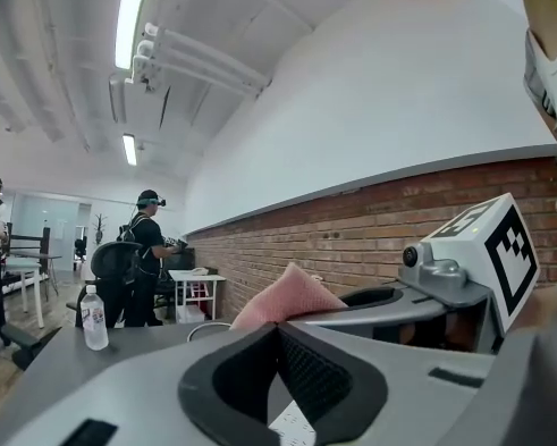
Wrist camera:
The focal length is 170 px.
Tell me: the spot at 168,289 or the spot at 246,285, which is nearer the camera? spot at 246,285
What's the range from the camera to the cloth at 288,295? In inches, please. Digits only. 4.4
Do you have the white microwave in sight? no
